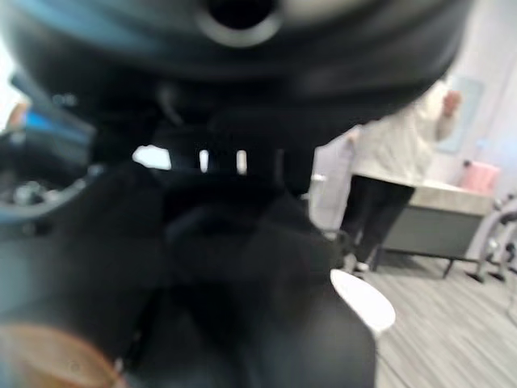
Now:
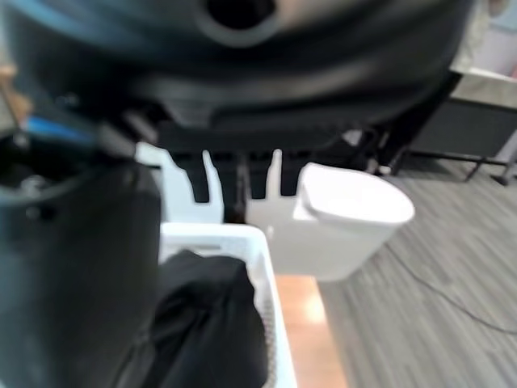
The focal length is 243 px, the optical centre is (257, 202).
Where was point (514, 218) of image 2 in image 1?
[497, 317]
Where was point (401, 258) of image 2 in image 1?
[393, 367]
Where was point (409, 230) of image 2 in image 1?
[397, 333]
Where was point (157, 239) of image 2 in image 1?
on the gripper
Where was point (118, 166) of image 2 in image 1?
on the gripper
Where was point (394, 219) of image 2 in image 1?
[377, 321]
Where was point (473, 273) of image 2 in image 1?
[470, 383]
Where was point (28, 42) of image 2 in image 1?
on the gripper
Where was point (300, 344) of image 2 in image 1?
out of view
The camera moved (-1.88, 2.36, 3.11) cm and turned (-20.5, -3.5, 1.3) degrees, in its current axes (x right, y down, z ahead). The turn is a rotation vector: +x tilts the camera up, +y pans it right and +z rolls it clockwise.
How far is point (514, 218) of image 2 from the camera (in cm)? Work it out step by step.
Same point in image 1: (497, 317)
Lens distortion: small
Corrected for the turn = (497, 317) rotated by (20.5, 3.5, -1.3) degrees = (505, 221)
Shift in x = 505 − 514 = -9 px, too small to triangulate
Depth ≈ 141.4 cm
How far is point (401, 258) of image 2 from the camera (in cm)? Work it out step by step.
Same point in image 1: (393, 367)
Lens distortion: small
Corrected for the turn = (393, 367) rotated by (20.5, 3.5, -1.3) degrees = (393, 262)
Shift in x = 393 − 401 = -8 px, too small to triangulate
Depth ≈ 115.0 cm
